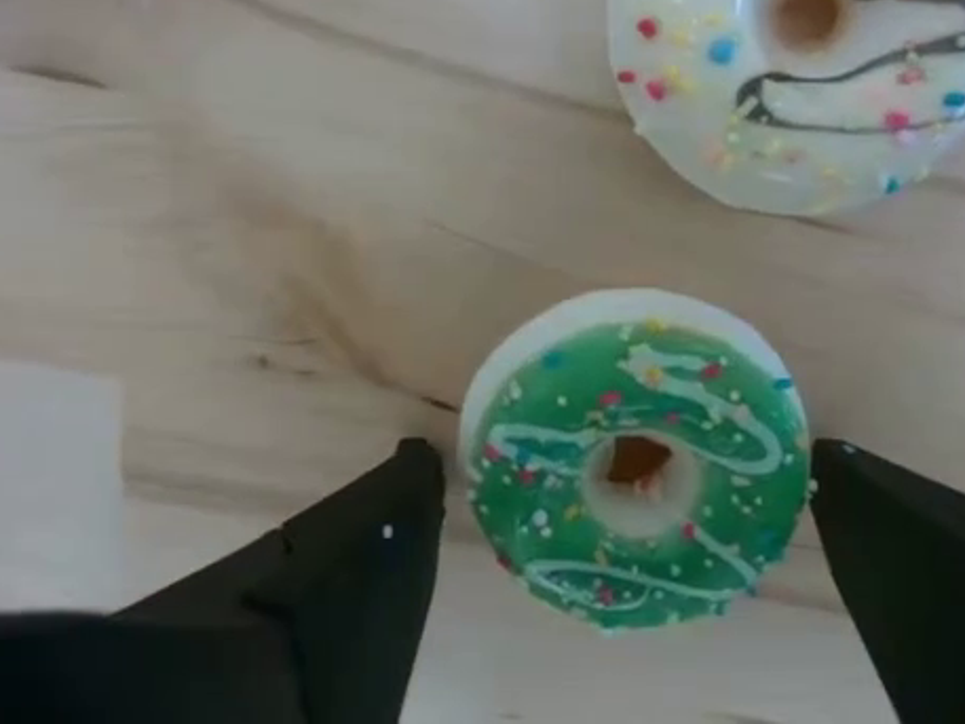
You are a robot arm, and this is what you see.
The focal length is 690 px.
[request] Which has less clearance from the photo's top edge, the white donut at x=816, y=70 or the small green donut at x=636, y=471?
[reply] The white donut
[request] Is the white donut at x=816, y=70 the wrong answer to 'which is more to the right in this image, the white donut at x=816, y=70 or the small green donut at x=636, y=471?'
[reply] No
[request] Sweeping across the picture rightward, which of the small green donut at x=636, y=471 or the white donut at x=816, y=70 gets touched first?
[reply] The small green donut
